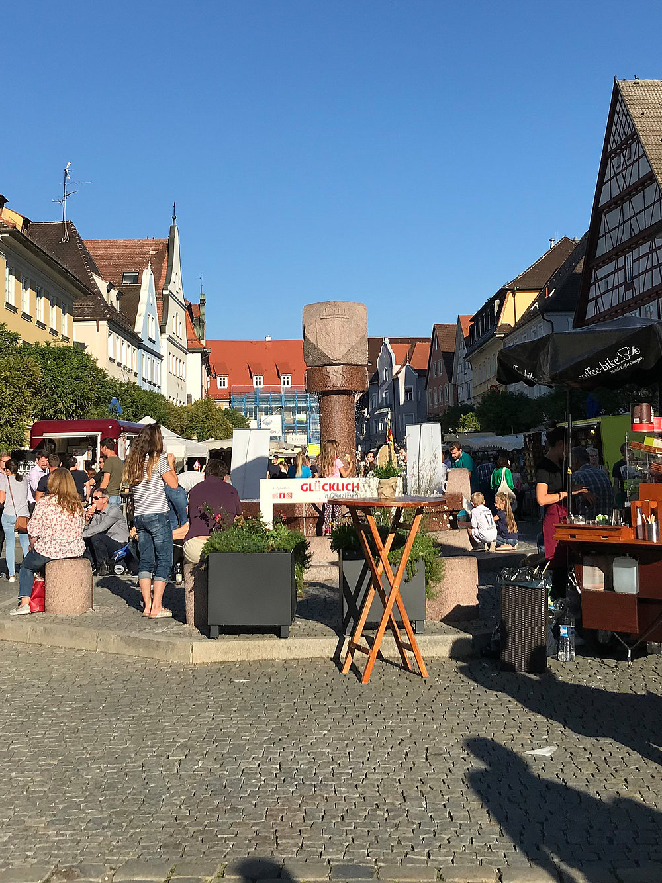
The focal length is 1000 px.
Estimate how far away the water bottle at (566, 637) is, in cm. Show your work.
Endpoints: (566, 614), (565, 661)
Actual span ~ 38.6 cm
Span in the image = sqrt((566 - 565)**2 + (661 - 614)**2) = 47 px
Depth = focal length * actual span / span in the image = 1000 * 38.6 / 47 = 821.3 cm
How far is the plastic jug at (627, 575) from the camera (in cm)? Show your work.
Endpoints: (625, 555), (625, 593)
Actual span ~ 29.1 cm
Span in the image = 593 - 555 = 38 px
Depth = focal length * actual span / span in the image = 1000 * 29.1 / 38 = 765.8 cm
